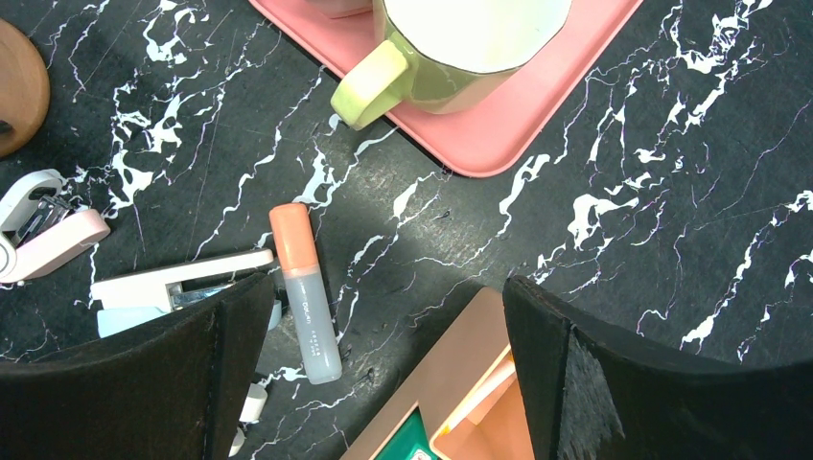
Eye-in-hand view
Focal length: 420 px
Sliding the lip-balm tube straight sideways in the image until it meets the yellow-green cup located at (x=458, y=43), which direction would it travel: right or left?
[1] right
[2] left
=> [1] right
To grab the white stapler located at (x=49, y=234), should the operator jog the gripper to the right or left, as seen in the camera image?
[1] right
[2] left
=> [2] left
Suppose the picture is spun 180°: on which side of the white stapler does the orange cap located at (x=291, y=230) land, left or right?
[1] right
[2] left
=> [2] left
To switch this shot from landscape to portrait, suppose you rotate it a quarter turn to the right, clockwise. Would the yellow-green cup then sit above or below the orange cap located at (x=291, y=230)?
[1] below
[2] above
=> [1] below
